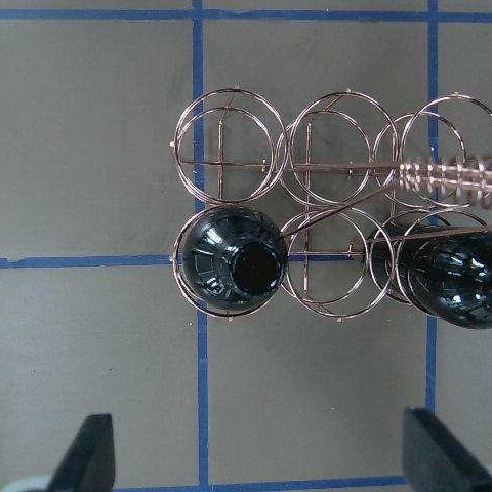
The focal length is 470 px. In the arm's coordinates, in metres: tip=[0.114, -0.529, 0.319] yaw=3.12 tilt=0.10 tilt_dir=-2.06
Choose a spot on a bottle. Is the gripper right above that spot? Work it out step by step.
Bottle: at (234, 250)
Going straight down, the gripper lands at: (218, 304)
Error right in the image ≈ -0.001 m
Error up in the image ≈ 0.056 m
Image right, in the arm's axes = (cos(yaw), sin(yaw)) = (cos(3.12), sin(3.12)) = (-1.000, 0.022)
Image up, in the arm's axes = (-sin(yaw), cos(yaw)) = (-0.022, -1.000)
Move = error right * image right + error up * image up = -0.001 * (-1.000, 0.022) + 0.056 * (-0.022, -1.000) = (0.000, -0.056) m
Goal = tip + move = (0.114, -0.529) + (0.000, -0.056) = (0.114, -0.585) m
Length of the move = sqrt(0.000^2 + (-0.056)^2) = 0.056 m
Lined up (within 0.02 m)? 0.056 >= 0.02, so no
